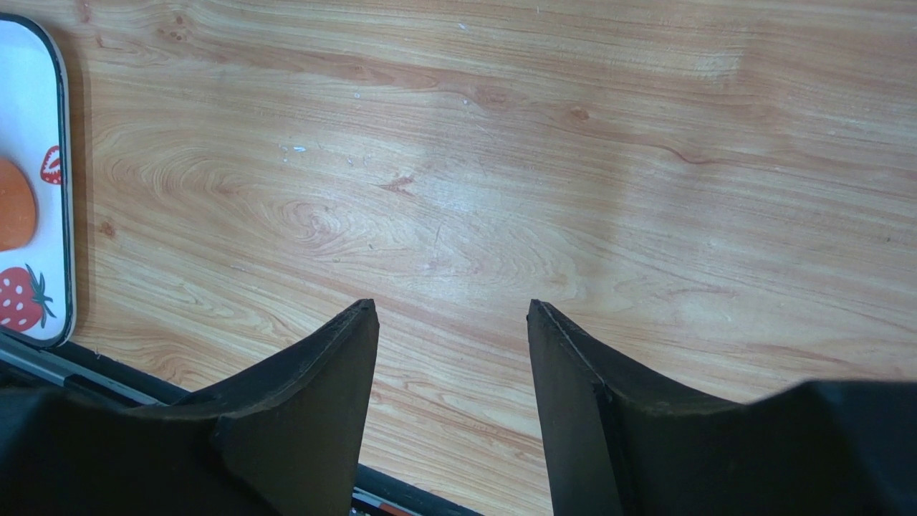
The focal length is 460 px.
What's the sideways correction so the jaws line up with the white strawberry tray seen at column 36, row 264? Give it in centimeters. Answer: Left 36.2cm
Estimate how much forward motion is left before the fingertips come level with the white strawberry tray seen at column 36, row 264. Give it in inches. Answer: 6.5in
